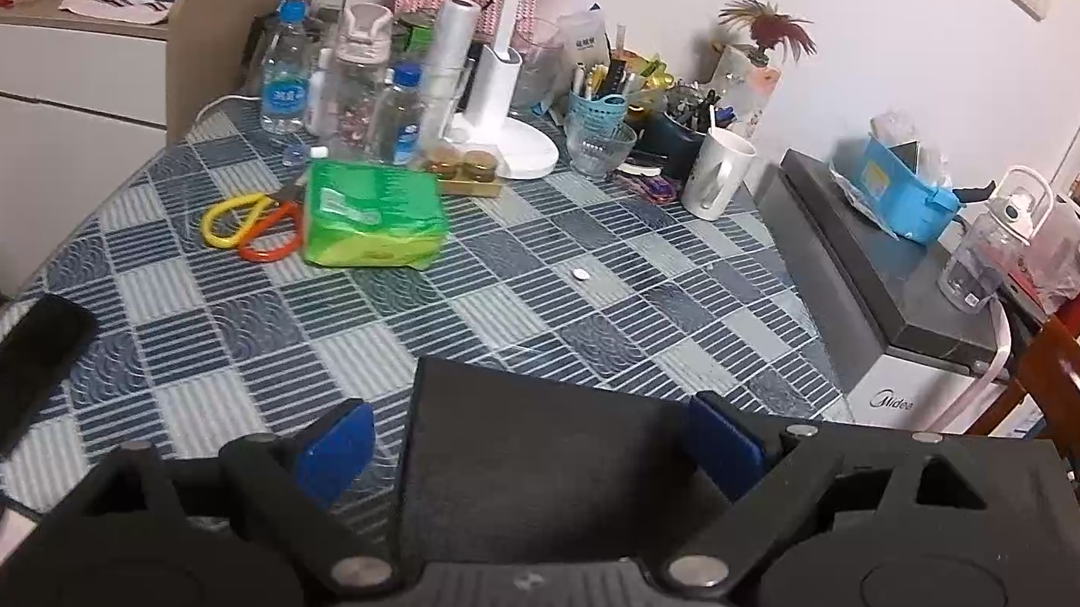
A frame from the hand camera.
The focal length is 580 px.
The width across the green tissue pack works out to 13.3 centimetres.
